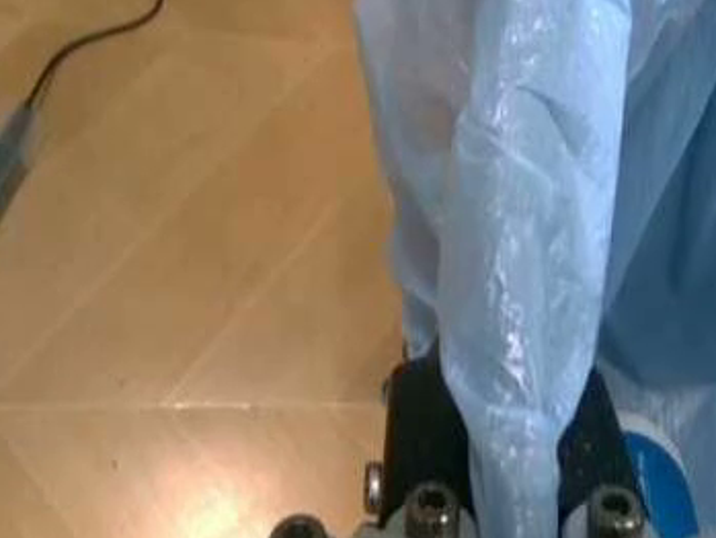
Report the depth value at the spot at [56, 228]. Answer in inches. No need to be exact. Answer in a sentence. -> The distance between the lens and the spot at [56, 228] is 34 inches.
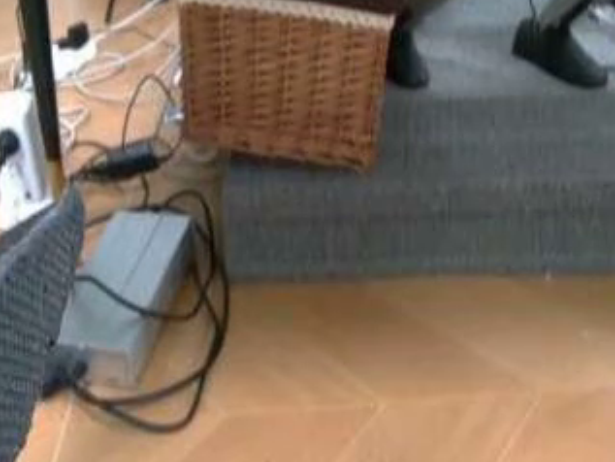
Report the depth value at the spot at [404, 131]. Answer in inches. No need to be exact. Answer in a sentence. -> The distance between the lens and the spot at [404, 131] is 41 inches.
